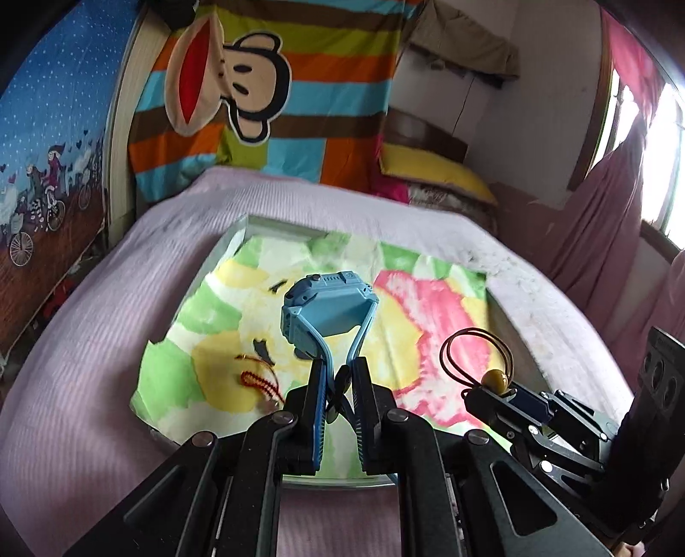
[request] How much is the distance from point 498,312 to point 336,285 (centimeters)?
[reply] 28.9 cm
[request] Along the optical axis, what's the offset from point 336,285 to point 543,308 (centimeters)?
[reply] 23.6 cm
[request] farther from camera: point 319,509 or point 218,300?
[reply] point 218,300
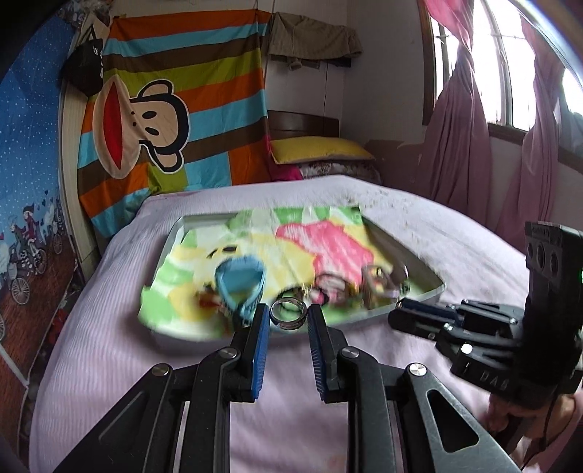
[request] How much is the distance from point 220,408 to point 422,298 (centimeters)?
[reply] 24.3 cm
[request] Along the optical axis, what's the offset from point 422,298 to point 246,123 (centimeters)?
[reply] 105.2 cm
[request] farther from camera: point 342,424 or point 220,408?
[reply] point 342,424
